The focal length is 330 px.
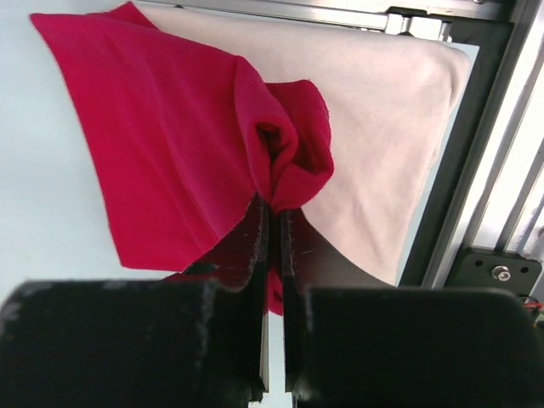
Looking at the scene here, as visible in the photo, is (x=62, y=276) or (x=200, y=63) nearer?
(x=200, y=63)

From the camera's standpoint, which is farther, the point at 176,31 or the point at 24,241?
the point at 24,241

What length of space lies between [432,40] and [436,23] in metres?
0.03

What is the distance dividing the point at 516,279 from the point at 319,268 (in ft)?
0.99

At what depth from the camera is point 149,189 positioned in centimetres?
29.4

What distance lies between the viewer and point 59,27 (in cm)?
24.0

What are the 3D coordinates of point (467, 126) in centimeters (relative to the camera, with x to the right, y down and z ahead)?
(16.4, -6.5, 27.9)

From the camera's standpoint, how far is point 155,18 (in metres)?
0.23

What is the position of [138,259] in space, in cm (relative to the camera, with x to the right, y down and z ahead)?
(-13.0, 5.4, 31.5)

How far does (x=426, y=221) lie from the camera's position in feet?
1.00

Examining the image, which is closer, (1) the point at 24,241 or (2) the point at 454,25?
(2) the point at 454,25

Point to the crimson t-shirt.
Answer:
(170, 127)

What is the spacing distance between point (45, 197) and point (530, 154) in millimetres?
455

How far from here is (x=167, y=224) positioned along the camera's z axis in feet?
0.98

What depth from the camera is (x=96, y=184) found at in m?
0.33

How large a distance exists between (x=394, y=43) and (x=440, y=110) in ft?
0.20

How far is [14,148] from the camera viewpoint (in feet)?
1.08

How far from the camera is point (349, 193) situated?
0.27 m
